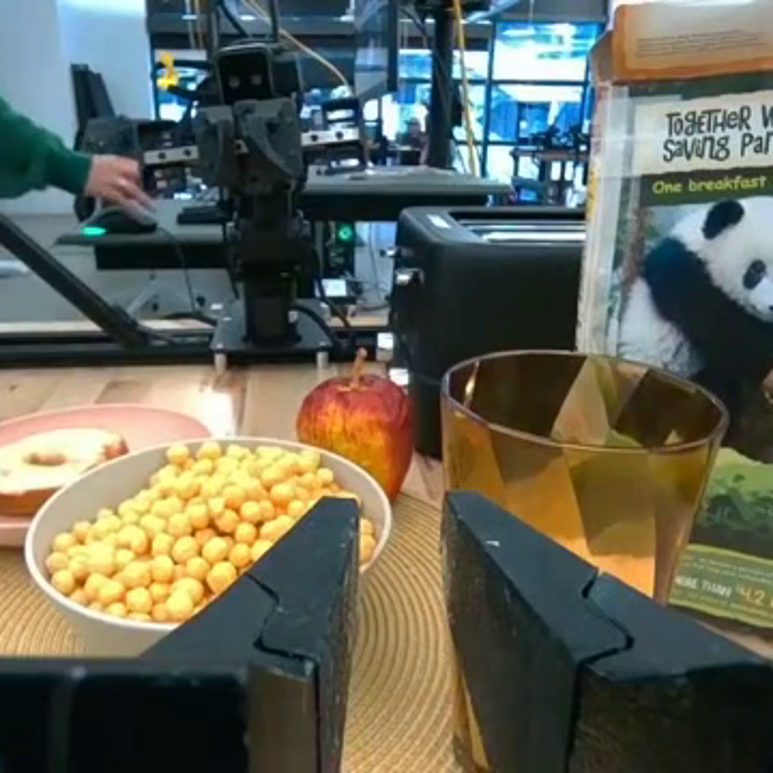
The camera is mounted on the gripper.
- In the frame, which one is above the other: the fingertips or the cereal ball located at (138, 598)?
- The fingertips.
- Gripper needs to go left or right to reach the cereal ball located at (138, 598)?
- Left.
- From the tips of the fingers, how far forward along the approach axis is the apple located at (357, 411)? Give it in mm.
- 313 mm.
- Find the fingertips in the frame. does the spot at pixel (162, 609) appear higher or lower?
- Lower.
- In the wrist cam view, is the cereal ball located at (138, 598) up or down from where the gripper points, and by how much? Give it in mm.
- Down by 120 mm.
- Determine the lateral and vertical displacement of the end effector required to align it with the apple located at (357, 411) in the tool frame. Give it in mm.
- Right by 1 mm, down by 112 mm.
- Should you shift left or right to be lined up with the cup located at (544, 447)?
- Right.
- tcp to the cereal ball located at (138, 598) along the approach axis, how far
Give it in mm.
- 136 mm.
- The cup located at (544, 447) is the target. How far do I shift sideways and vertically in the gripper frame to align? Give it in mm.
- Right by 48 mm, down by 29 mm.
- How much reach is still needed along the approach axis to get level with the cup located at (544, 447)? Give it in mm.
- 83 mm.
